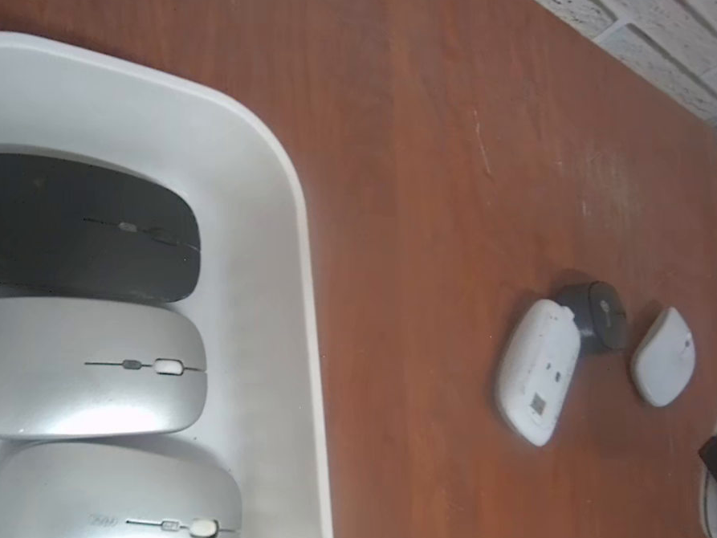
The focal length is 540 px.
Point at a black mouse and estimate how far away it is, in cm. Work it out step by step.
Position in the image: (59, 226)
Edges: (65, 294), (84, 163)
Size in the image = sqrt((84 - 65)**2 + (294 - 163)**2) = 132 px
Physical size ~ 5.7 cm
Depth = focal length * physical size / size in the image = 540 * 5.7 / 132 = 23.3 cm
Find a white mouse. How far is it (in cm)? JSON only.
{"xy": [664, 356], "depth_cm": 49.7}
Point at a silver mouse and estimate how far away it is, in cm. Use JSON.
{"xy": [102, 520], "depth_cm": 21.9}
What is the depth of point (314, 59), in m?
0.368
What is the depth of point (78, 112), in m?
0.233
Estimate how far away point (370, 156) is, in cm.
37.8
